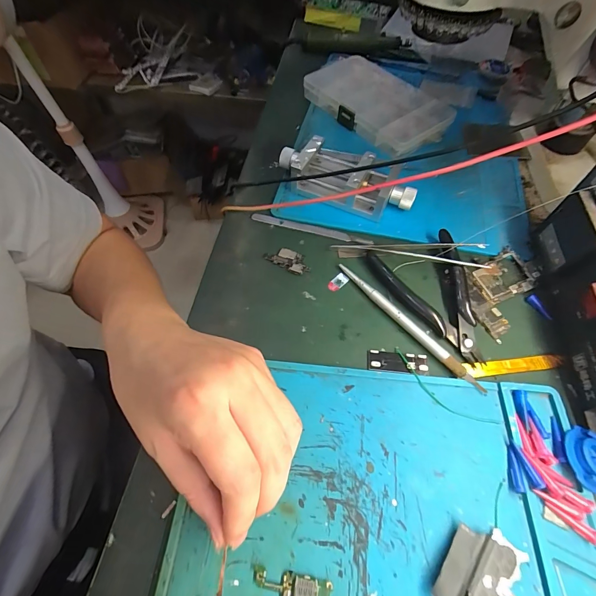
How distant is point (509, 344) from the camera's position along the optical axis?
0.250 meters

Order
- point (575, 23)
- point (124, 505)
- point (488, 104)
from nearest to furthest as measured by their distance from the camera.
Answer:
point (124, 505)
point (575, 23)
point (488, 104)

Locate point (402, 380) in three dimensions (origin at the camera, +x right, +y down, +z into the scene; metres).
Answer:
(0.075, 0.060, 0.233)

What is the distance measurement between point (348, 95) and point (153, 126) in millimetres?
1151

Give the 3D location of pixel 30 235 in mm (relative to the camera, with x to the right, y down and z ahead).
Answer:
(-206, -48, 248)

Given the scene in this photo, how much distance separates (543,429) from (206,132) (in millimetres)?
1657

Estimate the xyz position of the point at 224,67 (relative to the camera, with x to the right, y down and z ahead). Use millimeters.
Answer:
(-198, -621, 866)

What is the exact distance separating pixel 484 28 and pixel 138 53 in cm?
102.6

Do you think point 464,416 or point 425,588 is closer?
point 425,588

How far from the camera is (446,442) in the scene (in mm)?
213

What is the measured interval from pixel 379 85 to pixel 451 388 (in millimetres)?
354

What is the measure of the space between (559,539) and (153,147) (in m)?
1.505

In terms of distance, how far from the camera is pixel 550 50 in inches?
10.51

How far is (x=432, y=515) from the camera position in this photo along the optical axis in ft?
0.626

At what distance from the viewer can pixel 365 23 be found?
1.625 feet

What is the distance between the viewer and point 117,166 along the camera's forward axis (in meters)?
1.301

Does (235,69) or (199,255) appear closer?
(235,69)

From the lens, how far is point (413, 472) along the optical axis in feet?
0.666

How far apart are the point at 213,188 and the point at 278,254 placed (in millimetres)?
1086

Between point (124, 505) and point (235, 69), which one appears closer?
point (124, 505)

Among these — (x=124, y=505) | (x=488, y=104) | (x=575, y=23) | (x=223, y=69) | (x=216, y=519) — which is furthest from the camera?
(x=223, y=69)

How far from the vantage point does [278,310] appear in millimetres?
268

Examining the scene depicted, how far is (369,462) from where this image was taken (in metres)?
0.206
